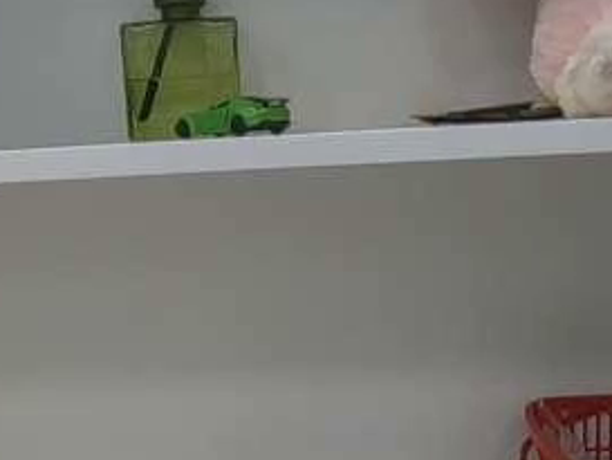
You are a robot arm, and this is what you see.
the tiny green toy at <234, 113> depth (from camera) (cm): 51.9
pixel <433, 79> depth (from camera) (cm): 69.2
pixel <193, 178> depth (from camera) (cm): 69.8
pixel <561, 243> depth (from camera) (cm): 71.1
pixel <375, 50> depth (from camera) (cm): 69.0
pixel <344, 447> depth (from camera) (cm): 72.5
